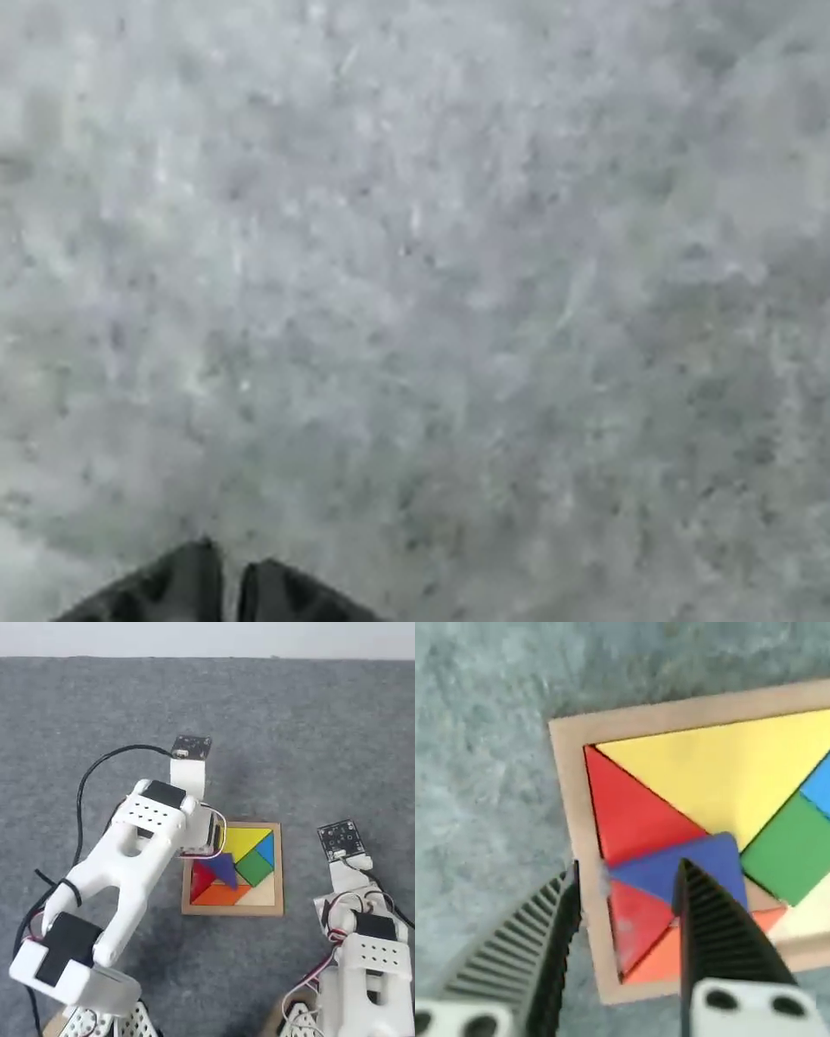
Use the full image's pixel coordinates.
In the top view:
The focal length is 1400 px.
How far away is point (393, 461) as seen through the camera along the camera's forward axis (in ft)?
0.429

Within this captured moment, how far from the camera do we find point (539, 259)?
134 mm

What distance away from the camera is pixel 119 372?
0.413ft

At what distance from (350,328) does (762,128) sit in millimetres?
45

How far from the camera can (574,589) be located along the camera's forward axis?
0.441 ft

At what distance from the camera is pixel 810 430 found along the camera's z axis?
5.51 inches

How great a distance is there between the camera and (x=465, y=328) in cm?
13.3

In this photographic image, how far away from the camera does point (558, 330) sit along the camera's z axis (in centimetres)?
13.4

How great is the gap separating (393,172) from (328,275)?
0.038 ft

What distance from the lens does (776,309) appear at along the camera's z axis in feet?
0.457

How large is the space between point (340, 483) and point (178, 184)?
0.103 feet

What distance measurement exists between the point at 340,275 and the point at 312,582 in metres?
0.030

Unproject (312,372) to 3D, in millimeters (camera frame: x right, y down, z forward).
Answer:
(-10, 6, 130)

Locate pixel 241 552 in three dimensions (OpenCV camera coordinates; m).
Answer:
(-0.016, 0.022, 0.128)
